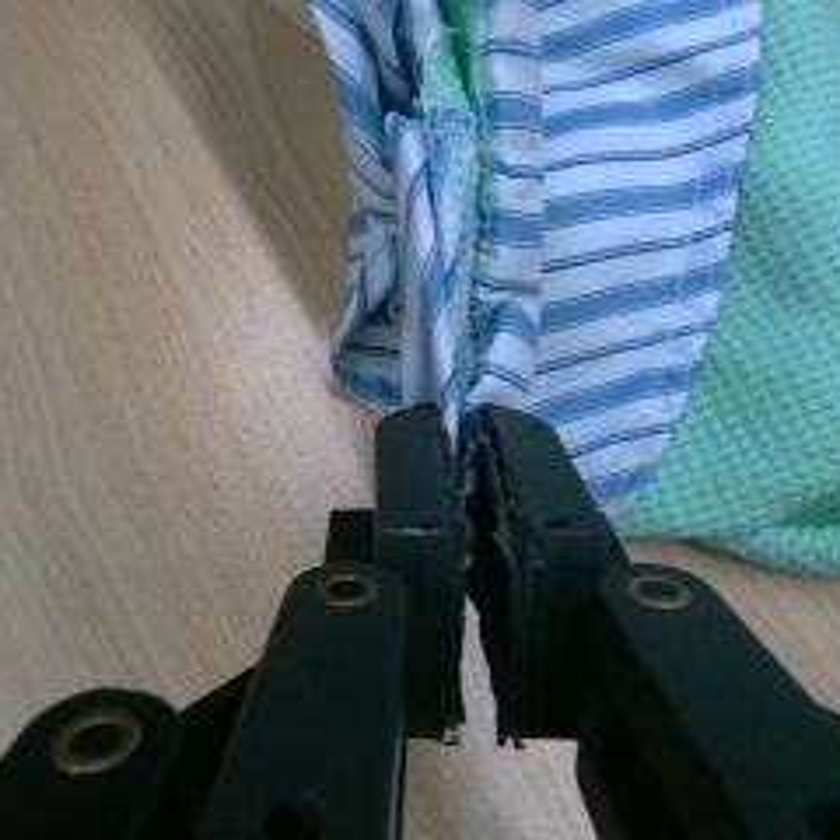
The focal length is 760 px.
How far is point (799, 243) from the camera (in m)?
0.131
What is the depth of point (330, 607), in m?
0.068
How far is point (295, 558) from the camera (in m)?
0.130
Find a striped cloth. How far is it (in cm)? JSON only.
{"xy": [547, 117], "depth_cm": 11.4}
